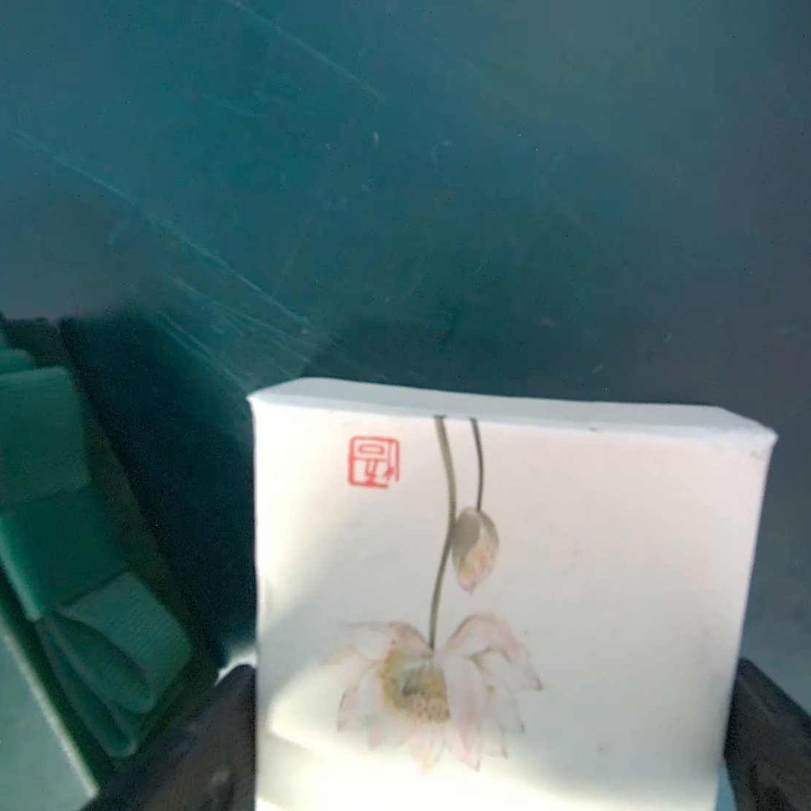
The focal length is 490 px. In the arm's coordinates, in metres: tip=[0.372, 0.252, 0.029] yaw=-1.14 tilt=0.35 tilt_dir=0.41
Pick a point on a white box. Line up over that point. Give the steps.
White box: at (516, 754)
Going straight down, the gripper lands at: (503, 713)
Error right in the picture ≈ 0.002 m
Error up in the picture ≈ 0.001 m
Picture right, in the arm's axes = (cos(yaw), sin(yaw)) = (cos(-1.14), sin(-1.14)) = (0.418, -0.909)
Picture up, in the arm's axes = (-sin(yaw), cos(yaw)) = (0.909, 0.418)
Move = error right · picture right + error up · picture up = 0.002 · (0.418, -0.909) + 0.001 · (0.909, 0.418) = (0.002, -0.001) m
New position = tip + move = (0.372, 0.252) + (0.002, -0.001) = (0.374, 0.251) m
Distance to move = √(0.002² + (-0.001)²) = 0.002 m
Lined up already (within 0.02 m)? 0.002 < 0.02, so yes
